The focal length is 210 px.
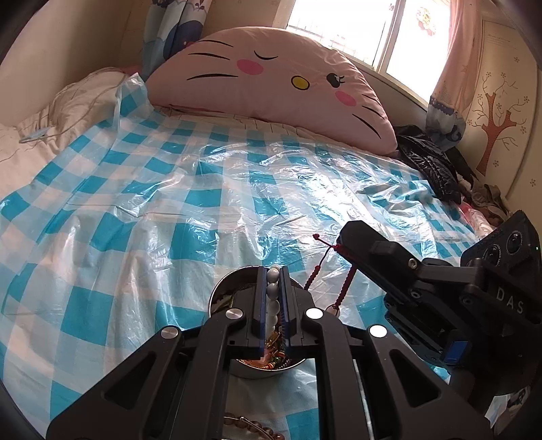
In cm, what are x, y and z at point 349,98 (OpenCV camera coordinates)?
(32.6, -49.5, 69.7)

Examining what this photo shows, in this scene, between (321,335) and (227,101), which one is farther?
(227,101)

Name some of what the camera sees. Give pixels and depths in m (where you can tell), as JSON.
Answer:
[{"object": "steel bowl", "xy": [217, 293], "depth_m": 0.164}, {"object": "bright window", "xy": [346, 30]}, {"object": "brown bead bracelet", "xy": [250, 426]}, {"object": "large pink cat-face cushion", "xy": [271, 84], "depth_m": 0.646}, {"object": "black plastic bag", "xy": [430, 166], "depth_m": 0.730}]

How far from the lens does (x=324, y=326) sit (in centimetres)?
7.1

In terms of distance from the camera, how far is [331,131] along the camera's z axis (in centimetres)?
74.8

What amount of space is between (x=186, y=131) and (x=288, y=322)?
2.067ft

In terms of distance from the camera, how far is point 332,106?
69.6cm

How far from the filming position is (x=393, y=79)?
3.015ft

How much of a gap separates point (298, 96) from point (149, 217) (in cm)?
68.2

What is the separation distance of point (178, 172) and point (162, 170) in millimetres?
32

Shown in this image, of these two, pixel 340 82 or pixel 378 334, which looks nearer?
pixel 378 334

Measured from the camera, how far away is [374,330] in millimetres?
66

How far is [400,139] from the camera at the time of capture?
0.840 meters

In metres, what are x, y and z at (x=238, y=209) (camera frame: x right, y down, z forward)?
(-0.046, -0.017, 0.315)

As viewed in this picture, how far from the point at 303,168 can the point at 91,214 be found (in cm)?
46.4

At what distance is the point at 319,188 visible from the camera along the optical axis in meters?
0.453

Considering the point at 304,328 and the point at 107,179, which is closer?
the point at 304,328

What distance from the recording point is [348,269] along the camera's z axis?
0.267m
